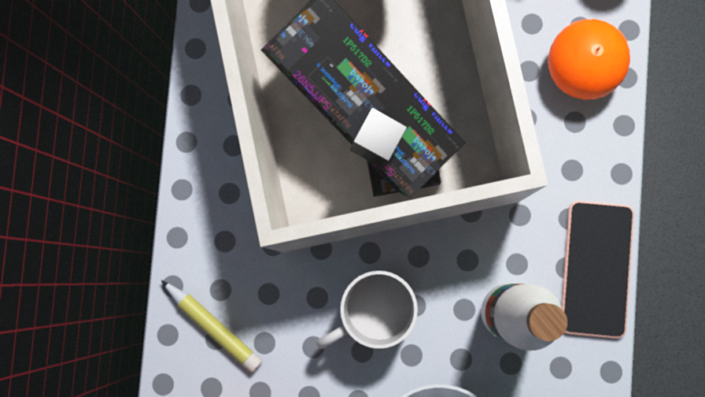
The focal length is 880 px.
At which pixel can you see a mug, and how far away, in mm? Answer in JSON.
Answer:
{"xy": [375, 311], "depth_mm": 940}

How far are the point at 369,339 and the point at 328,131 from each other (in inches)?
8.93

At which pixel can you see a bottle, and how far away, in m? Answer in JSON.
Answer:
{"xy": [523, 315], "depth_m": 0.744}

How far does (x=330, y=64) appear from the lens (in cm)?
83.0

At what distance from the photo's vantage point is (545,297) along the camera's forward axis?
777mm

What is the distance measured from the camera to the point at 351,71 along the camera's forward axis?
83.5 cm

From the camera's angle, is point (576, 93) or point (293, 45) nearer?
point (293, 45)

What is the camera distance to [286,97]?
966 mm

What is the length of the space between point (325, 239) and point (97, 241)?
57.8cm

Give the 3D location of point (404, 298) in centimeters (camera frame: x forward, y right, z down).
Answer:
(94.0, 5.6, 10.7)

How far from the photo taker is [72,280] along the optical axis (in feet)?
4.093

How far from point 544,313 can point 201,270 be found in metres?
0.403

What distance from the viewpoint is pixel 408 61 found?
96.4cm

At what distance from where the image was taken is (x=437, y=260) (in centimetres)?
94.6

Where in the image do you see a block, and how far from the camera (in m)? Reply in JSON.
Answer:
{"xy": [378, 138], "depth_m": 0.804}

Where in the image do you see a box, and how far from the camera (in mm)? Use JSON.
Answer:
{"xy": [360, 87], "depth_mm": 838}

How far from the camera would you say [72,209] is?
48.30 inches

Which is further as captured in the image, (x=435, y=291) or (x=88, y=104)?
(x=88, y=104)

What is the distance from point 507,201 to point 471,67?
0.535ft

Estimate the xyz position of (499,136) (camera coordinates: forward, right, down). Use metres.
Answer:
(0.912, 0.152, -0.064)

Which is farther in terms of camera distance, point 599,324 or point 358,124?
point 599,324
